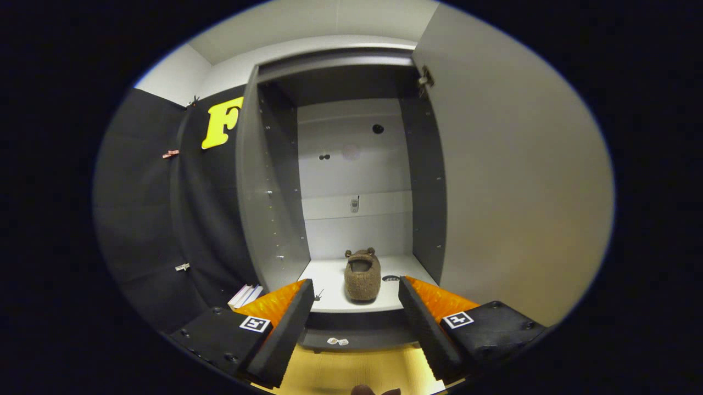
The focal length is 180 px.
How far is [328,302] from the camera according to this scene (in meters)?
0.328

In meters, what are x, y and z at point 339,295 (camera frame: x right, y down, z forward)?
(-0.036, 0.233, 0.355)

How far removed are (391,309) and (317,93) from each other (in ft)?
2.087

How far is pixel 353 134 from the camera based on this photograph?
1.692 ft

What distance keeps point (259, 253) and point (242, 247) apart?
510mm

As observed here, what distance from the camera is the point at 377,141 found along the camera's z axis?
516 mm

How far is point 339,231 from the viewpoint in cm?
55.8

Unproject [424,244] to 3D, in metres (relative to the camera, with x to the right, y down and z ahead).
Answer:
(0.180, 0.120, 0.441)

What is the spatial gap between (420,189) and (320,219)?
0.314 meters

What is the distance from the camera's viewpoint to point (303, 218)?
55.2 cm

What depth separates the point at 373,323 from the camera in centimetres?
41.7

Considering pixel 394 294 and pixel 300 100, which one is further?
pixel 300 100

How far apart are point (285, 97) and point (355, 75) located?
20.0 cm

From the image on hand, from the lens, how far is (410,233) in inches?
21.82

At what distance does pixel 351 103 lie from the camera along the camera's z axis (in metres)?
0.496

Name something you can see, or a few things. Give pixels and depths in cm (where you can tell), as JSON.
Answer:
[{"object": "shoe cabinet", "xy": [274, 192], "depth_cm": 35.9}, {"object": "white bottom shelf", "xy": [329, 280], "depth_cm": 43.0}, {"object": "floor", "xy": [352, 367]}, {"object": "brown fuzzy slipper", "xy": [363, 275], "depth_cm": 31.8}]

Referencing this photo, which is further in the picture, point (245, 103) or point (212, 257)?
point (212, 257)
